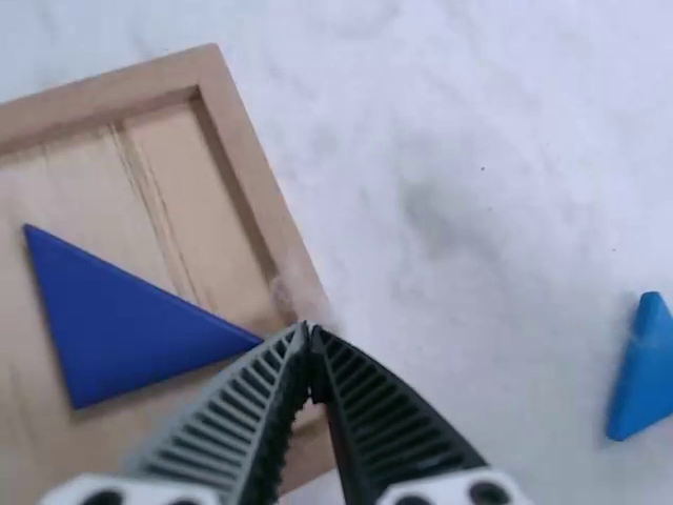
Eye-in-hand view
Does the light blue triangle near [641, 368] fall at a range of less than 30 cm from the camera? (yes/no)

Yes

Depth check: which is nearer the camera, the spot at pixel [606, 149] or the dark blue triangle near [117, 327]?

The dark blue triangle near [117, 327]

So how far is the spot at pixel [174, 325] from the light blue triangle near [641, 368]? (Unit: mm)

140 mm

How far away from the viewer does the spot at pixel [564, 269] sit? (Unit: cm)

15.4 cm

